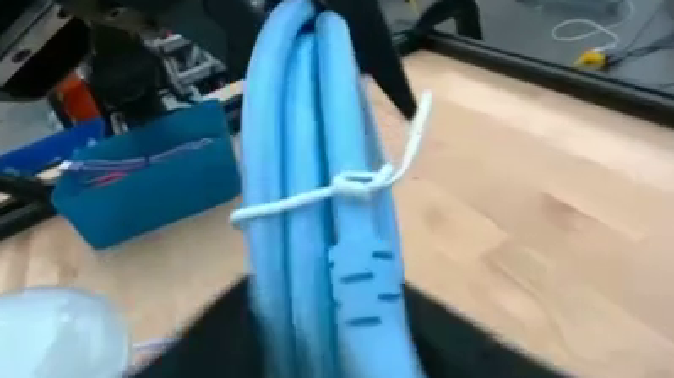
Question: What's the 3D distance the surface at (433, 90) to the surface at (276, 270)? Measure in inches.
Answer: Roughly 22.1 inches.

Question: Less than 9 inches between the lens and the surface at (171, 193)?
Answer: No.

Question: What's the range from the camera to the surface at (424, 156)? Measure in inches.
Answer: Roughly 20.1 inches.

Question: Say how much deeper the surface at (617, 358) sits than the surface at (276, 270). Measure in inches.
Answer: Roughly 8.1 inches.

